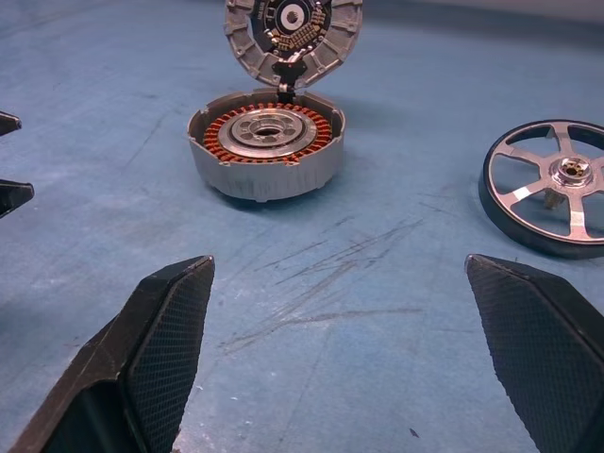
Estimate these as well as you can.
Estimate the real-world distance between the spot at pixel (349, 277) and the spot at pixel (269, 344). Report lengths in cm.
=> 5.1 centimeters
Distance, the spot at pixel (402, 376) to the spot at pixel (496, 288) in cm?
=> 7.5 centimeters
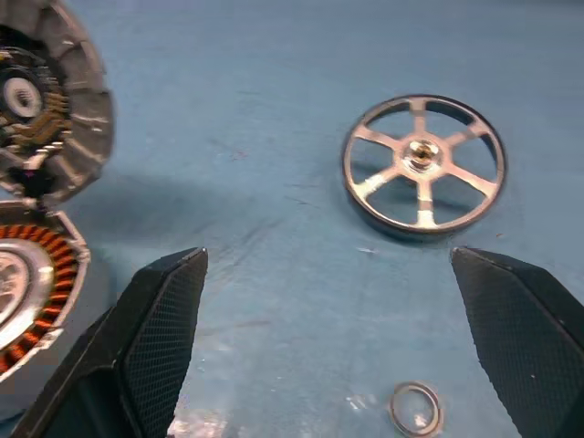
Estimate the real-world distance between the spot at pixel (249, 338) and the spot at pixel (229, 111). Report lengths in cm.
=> 16.8 centimeters
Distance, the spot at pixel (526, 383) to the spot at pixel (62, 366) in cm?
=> 8.5 centimeters
